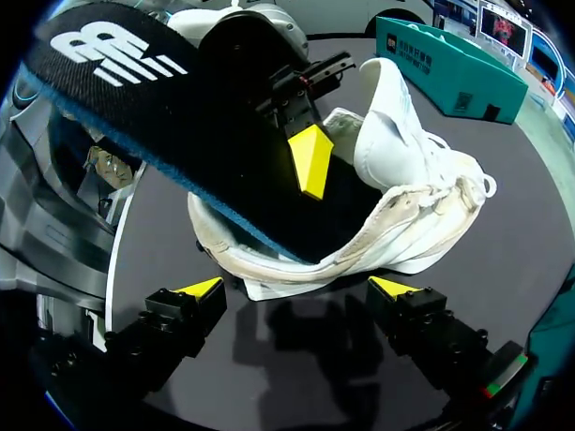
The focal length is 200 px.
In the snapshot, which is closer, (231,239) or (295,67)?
(231,239)

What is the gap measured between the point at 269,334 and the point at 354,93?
15.84 inches

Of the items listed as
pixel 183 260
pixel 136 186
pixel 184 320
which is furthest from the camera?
pixel 136 186

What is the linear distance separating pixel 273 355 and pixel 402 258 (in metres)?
0.143

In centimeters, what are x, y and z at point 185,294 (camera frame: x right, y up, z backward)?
(-4.9, -3.8, -8.1)

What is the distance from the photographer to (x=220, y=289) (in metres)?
0.112

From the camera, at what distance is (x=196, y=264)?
0.212 meters

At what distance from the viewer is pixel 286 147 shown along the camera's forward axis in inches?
4.32

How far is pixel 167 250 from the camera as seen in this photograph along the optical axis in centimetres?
23.0

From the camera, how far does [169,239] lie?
0.239m

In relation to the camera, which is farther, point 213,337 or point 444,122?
point 444,122

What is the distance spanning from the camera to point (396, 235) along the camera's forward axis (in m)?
0.108

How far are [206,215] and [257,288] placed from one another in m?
0.089

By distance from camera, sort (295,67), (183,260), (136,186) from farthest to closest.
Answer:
(136,186) > (183,260) > (295,67)

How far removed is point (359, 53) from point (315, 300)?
0.659 meters

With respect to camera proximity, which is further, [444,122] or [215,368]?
[444,122]

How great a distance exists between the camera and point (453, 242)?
13.5 centimetres

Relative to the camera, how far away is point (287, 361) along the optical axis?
0.147m

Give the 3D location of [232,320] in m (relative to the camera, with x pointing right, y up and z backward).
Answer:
(-0.056, -0.106, -0.175)

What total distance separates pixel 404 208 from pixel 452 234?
0.088 m

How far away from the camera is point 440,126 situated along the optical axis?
9.39 inches

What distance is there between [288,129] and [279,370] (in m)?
0.201

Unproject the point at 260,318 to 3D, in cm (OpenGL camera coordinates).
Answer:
(-2.7, -9.9, -17.2)
